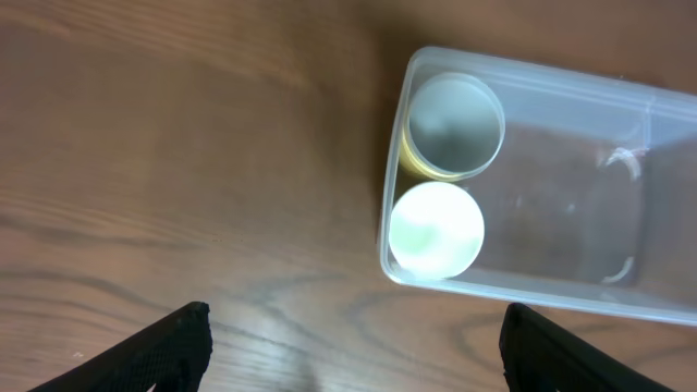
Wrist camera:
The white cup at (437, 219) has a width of seven centimetres.
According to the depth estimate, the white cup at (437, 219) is thirty-one centimetres from the camera.
